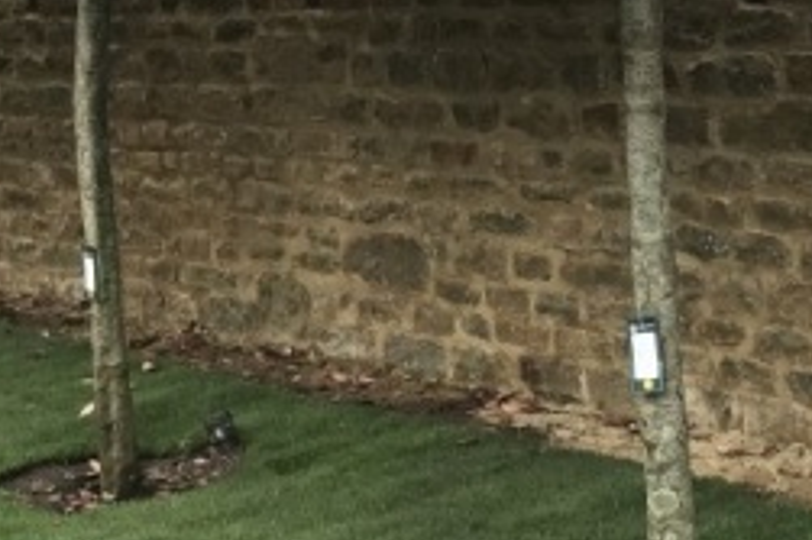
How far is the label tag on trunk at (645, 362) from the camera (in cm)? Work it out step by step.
Edge pixels: (643, 316), (650, 397)
True span ~ 20.2 cm
Span in the image = sqrt((650 - 643)**2 + (397 - 316)**2) = 81 px
Focal length ~ 2000 px
Distance from the camera = focal length * true span / span in the image = 2000 * 20.2 / 81 = 498.8 cm
